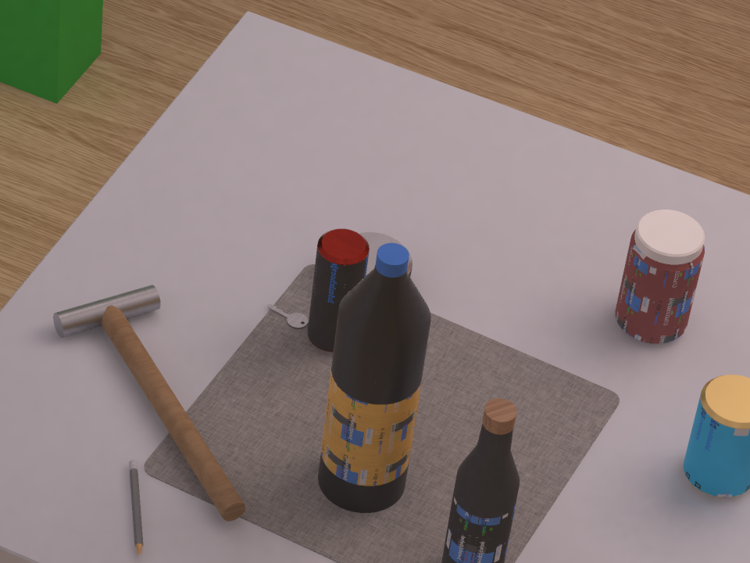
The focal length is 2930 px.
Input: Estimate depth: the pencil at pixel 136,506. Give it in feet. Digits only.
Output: 9.4
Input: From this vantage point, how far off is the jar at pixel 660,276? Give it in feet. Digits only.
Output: 10.0
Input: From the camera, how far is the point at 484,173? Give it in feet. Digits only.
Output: 10.8
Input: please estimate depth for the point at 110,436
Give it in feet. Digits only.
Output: 9.6
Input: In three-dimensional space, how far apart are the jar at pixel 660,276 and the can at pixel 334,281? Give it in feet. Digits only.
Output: 1.1
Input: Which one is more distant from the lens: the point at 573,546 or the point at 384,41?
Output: point at 384,41
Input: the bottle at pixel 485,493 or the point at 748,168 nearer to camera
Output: bottle at pixel 485,493
